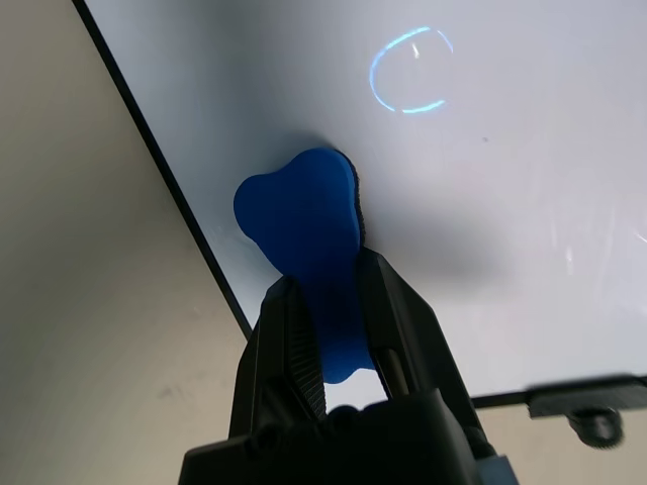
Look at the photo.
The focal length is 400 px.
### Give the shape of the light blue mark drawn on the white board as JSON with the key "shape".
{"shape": "broken circle"}

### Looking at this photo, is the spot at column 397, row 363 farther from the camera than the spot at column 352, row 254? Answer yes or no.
no

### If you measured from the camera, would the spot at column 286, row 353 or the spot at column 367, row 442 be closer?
the spot at column 367, row 442

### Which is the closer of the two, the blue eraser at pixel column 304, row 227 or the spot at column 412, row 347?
the spot at column 412, row 347

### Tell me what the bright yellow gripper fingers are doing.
The gripper fingers are black, not yellow, and they are holding a blue object.

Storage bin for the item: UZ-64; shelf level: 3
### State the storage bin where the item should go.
The item should go in storage bin UZ-64.

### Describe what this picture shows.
A black gripper holds a blue, rounded eraser-like object against a white board with a faint light blue mark on it.

